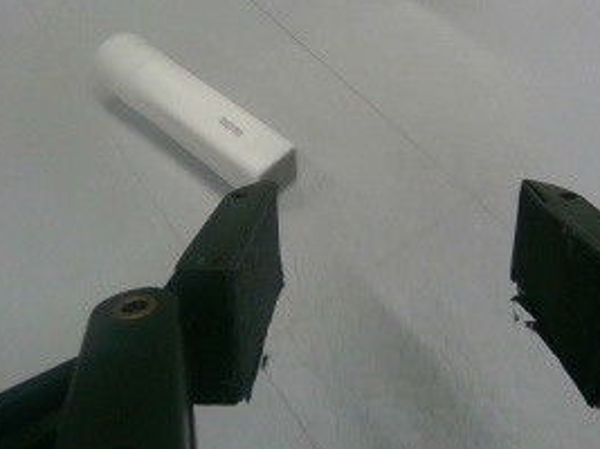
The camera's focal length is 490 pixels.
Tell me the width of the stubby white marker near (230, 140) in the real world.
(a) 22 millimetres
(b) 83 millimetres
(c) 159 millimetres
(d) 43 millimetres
(a) 22 millimetres
